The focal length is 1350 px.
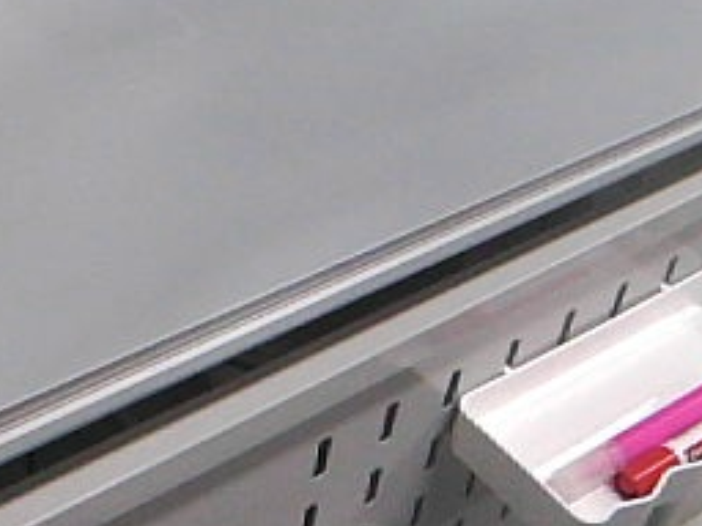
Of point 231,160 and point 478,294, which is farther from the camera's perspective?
point 478,294

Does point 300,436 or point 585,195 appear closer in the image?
point 300,436

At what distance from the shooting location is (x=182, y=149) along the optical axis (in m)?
0.395

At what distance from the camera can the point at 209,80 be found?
387 millimetres

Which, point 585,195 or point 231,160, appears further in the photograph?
point 585,195

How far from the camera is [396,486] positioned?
635 millimetres

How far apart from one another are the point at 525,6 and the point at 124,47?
0.173 metres

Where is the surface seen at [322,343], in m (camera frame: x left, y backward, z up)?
(0.011, -0.530, -0.032)

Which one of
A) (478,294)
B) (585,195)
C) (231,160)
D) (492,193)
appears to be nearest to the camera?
(231,160)

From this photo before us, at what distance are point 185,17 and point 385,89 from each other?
0.099m

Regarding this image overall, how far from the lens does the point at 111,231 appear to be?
1.288 feet

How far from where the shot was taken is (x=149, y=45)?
36.4 cm

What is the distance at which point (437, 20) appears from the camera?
448mm

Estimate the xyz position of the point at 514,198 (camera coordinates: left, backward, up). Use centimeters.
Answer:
(-6.5, -55.1, 2.6)

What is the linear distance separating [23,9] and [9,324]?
0.100 metres

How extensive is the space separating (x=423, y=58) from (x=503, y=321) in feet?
0.637

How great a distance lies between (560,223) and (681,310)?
0.476 ft

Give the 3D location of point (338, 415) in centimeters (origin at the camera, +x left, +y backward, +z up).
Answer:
(0.5, -56.2, -6.3)

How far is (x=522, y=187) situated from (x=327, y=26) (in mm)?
165

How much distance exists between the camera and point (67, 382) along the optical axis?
417 mm

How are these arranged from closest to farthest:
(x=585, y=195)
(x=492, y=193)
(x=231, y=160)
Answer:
(x=231, y=160)
(x=492, y=193)
(x=585, y=195)

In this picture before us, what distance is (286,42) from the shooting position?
0.402 m

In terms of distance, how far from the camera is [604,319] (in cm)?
69.4
